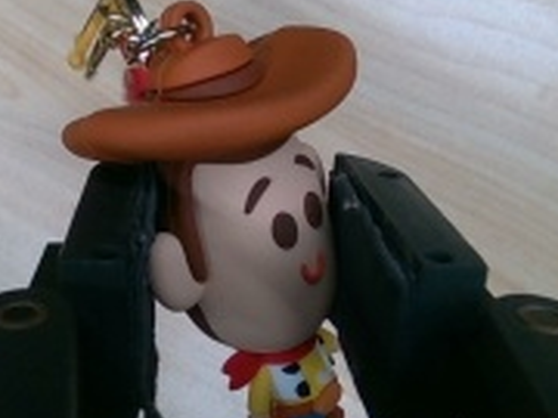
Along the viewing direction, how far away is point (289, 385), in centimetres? 9.0
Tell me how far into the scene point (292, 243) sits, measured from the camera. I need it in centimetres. 8.7
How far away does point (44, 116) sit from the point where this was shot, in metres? 0.264
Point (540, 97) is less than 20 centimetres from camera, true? No.
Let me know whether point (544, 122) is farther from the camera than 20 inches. No.
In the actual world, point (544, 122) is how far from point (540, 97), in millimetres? 10
